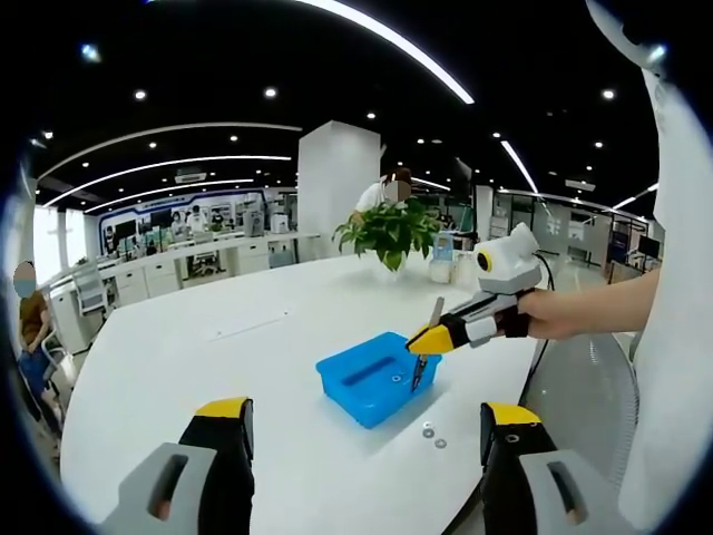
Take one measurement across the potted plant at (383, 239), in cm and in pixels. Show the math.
Actual size ~ 34.0 cm
Endpoints: (354, 251), (435, 219)
Size in the image = sqrt((435 - 354)**2 + (251 - 219)**2) = 87 px
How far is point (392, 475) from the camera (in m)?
0.207
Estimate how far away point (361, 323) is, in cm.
58.7
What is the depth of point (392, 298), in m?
0.765
